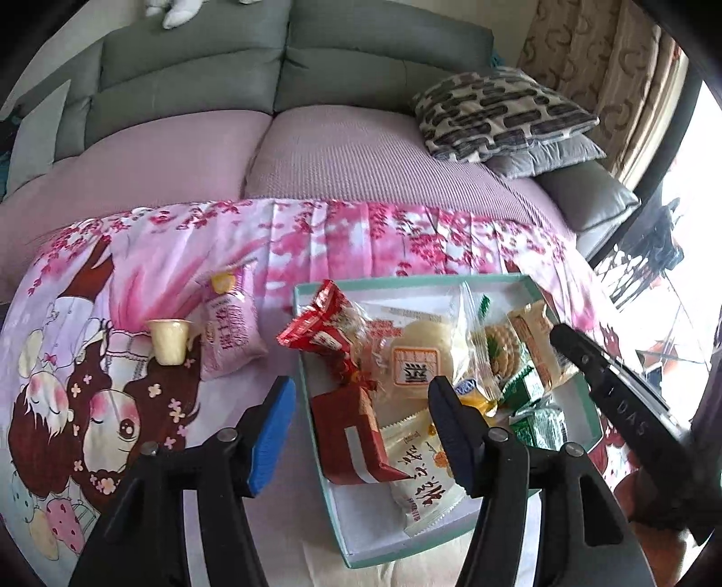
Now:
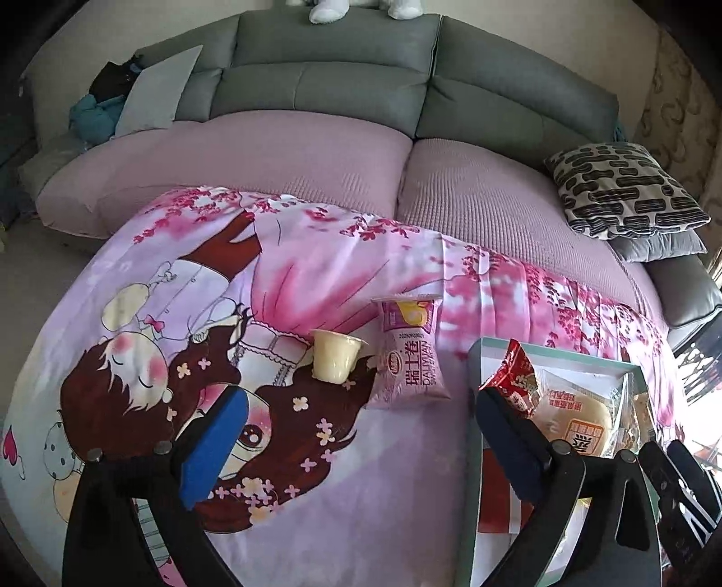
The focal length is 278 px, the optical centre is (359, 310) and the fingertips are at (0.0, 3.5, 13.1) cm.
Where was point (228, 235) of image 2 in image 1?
[91, 262]
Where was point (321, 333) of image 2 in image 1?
[152, 323]
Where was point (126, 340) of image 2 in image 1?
[36, 380]
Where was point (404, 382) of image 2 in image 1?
[221, 348]
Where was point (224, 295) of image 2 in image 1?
[91, 316]
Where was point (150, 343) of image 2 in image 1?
[51, 376]
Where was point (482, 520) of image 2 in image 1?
[328, 472]
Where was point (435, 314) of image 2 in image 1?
[249, 277]
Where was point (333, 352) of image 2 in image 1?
[163, 337]
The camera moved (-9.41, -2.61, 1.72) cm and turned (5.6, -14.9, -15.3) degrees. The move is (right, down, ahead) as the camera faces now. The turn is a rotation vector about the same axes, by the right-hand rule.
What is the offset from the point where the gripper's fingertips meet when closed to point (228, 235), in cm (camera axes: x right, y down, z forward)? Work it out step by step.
Same point in image 1: (91, 262)
Lens distortion: too large to triangulate
Depth: about 29.5 cm
Right of the camera: about -15.7 cm
Down from the camera: about -9.0 cm
From the fingertips = (right, down, depth) - fingertips = (-15.7, -9.0, 29.5) - (0.0, 3.5, 13.1) = (-15.7, -12.5, 16.4) cm
Between the fingers? no
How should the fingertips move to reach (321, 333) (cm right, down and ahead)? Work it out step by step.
Same point in image 1: (152, 323)
Lens distortion: too large to triangulate
Depth: about 20.5 cm
Right of the camera = (x - centre x) * depth / focal length = (321 - 359) * 20.5 / 278 = -2.8 cm
Down from the camera = (y - centre y) * depth / focal length = (333 - 310) * 20.5 / 278 = 1.7 cm
From the fingertips = (right, down, depth) - fingertips = (-2.8, 1.7, 20.5) - (0.0, 3.5, 13.1) = (-2.8, -1.8, 7.4) cm
Between the fingers? no
